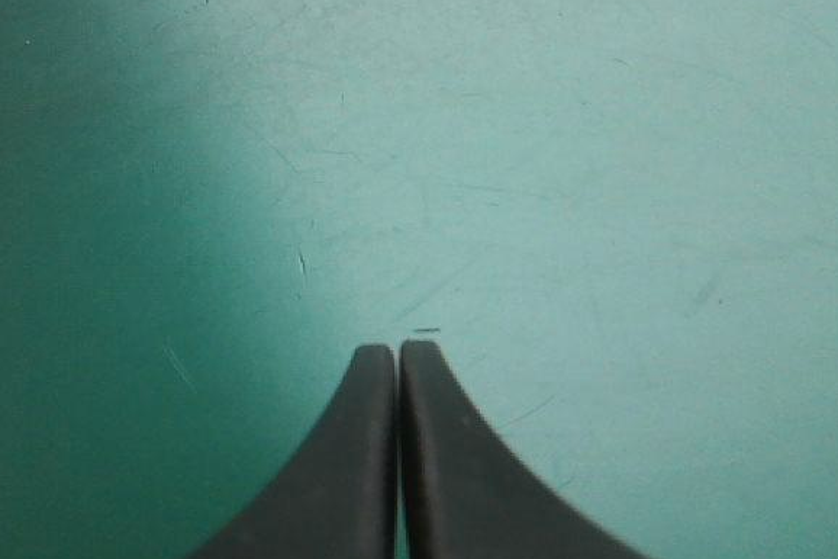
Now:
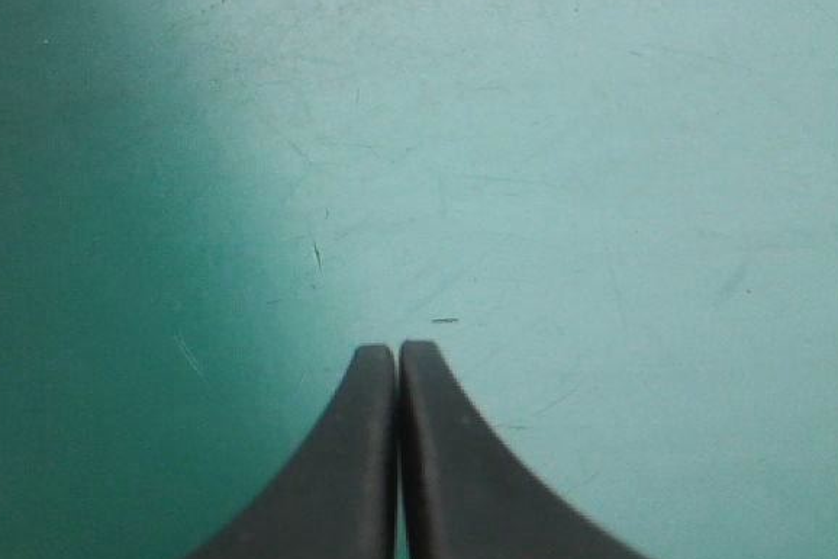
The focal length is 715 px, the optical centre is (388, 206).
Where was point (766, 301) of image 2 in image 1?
[736, 311]
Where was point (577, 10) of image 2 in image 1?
[562, 15]
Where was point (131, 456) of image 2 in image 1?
[122, 463]
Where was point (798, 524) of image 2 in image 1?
[758, 527]
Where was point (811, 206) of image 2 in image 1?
[783, 217]
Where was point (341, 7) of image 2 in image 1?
[326, 9]
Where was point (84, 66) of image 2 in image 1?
[67, 68]
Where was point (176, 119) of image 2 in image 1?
[161, 125]
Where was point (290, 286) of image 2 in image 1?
[276, 295]
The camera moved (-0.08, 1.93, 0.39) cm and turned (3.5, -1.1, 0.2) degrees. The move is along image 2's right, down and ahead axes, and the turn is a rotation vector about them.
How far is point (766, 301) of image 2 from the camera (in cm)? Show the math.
Same point in image 1: (736, 311)
Lens distortion: small
With the camera's turn undone = (736, 311) rotated by (-3.5, 1.1, -0.2) degrees = (758, 356)
Shift in y = 356 - 301 = 55 px
Pixels from centre = 356 - 206 = 150 px
Depth = (focal length * move down - pixels from centre * move ahead) / shift = (715 * 1.93 - 150 * 0.39) / 55 = (1379.95 - 58.5) / 55 = 1321.45 / 55 = 24.0 cm
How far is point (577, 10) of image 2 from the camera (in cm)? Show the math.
Same point in image 1: (562, 15)
Lens distortion: small
With the camera's turn undone = (562, 15) rotated by (-3.5, 1.1, -0.2) degrees = (573, 60)
Shift in y = 60 - 10 = 50 px
Pixels from centre = 60 - 206 = -146 px
Depth = (focal length * move down - pixels from centre * move ahead) / shift = (715 * 1.93 - (-146) * 0.39) / 50 = (1379.95 - (-56.94)) / 50 = 1436.89 / 50 = 28.7 cm
